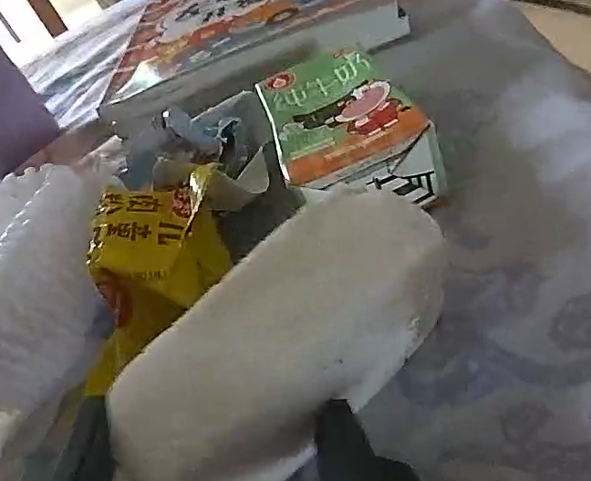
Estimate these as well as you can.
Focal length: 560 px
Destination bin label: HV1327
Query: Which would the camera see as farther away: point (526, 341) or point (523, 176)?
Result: point (523, 176)
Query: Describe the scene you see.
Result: A pale, rounded object is at your dark gripper fingers, above a surface covered with a light patterned cloth. Beyond it are a crumpled yellow wrapper, a green and orange milk carton and some crumpled packaging. A larger colourful box lies at the back, and something white and textured is on the left.
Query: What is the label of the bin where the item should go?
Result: HV1327
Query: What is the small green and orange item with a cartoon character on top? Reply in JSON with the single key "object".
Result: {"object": "milk carton"}
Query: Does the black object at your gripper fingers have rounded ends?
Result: Yes, but it's white, not black.
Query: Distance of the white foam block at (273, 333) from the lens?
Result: about 10.5 cm
